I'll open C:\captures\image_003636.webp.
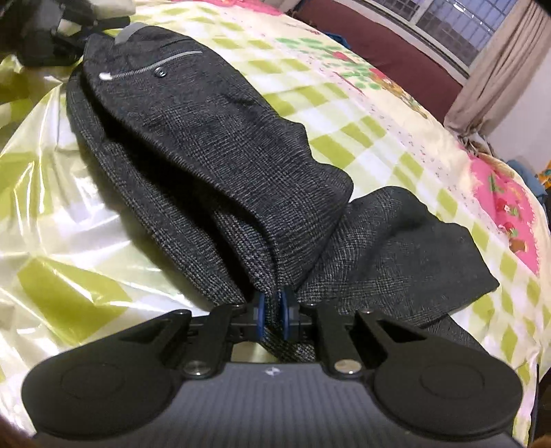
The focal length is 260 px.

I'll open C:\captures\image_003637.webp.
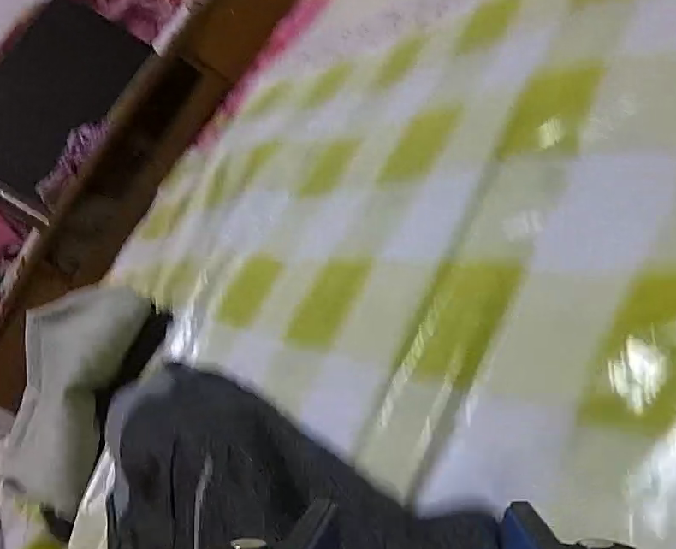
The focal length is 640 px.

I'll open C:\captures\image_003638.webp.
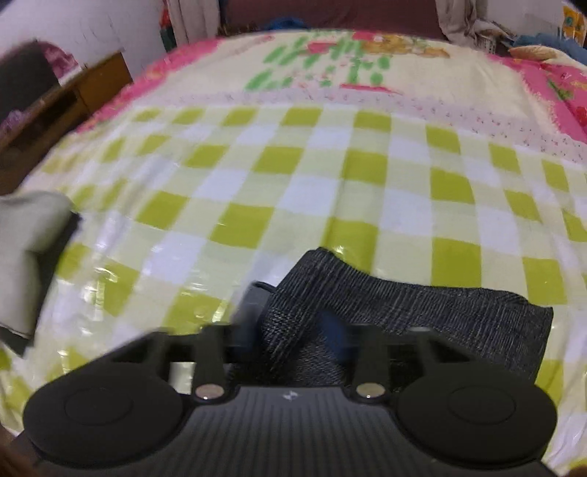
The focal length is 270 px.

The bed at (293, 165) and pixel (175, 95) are 44.3 cm apart.
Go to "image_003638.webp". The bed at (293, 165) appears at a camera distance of 33.2 cm.
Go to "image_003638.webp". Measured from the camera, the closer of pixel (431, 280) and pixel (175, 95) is pixel (431, 280).
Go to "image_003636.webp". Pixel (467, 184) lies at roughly 55.2 cm from the camera.
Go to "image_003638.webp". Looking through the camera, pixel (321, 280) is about 16.0 cm away.
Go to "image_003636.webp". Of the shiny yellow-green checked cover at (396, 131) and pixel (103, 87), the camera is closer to pixel (103, 87).
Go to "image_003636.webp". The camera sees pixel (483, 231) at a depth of 43.5 cm.
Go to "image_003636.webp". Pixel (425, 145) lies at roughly 56.0 cm from the camera.
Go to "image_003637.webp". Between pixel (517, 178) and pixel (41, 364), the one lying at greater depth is pixel (41, 364).
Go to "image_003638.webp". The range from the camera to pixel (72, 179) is 42.0 cm.
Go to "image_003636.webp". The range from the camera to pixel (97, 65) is 16.9 cm.
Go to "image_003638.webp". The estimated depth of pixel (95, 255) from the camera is 27.3 cm.
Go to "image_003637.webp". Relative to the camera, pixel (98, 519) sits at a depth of 46.0 cm.
